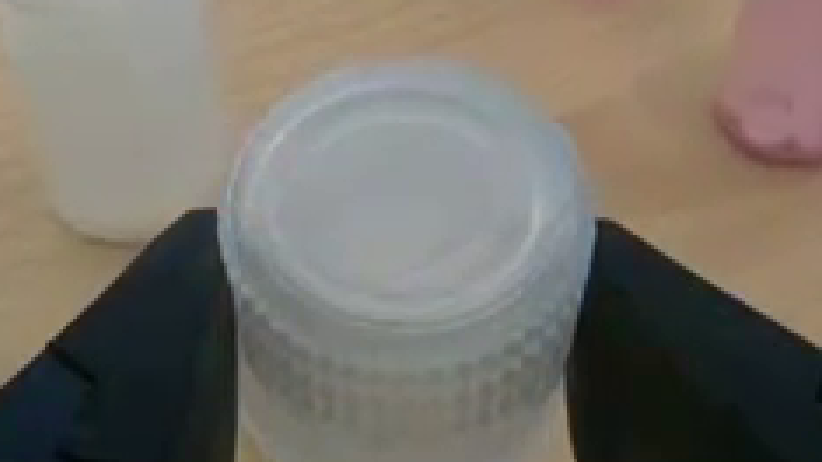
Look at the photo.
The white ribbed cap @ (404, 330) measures 3 cm across.
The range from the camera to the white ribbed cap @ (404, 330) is 9 cm.
